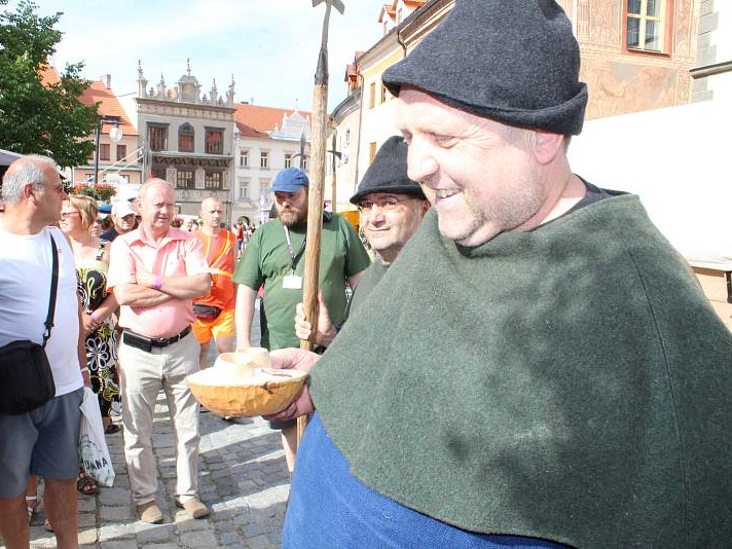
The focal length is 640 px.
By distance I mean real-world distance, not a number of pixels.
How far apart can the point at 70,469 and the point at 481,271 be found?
109 inches

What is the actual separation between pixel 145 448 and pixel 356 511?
3305mm

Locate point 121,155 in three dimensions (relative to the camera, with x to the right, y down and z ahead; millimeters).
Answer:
(-21649, -10529, 56303)

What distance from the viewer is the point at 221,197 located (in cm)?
6331

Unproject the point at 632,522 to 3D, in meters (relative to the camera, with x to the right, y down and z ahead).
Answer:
(0.44, 0.41, 1.07)

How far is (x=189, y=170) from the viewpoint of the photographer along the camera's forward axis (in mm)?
61580

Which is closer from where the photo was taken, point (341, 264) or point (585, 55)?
point (341, 264)

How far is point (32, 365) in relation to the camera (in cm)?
291

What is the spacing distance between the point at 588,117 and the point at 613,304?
13651 millimetres

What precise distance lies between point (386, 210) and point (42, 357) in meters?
1.81

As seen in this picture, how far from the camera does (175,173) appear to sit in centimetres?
6077

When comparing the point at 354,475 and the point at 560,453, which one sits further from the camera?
the point at 354,475

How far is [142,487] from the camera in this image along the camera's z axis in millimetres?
4128

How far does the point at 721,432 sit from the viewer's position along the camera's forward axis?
3.41 ft

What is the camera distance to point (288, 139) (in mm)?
69991

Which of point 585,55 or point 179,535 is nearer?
point 179,535

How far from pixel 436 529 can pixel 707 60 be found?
10.5m

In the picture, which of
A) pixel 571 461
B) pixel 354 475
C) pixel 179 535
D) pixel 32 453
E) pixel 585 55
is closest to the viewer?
pixel 571 461

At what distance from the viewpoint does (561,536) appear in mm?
1112

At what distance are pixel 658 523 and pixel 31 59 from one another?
2041 cm

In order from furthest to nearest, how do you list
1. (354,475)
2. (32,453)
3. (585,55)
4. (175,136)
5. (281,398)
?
(175,136), (585,55), (32,453), (281,398), (354,475)

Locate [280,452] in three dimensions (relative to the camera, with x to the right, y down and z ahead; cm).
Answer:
(-73, 151, 543)

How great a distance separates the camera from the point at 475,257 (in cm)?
131
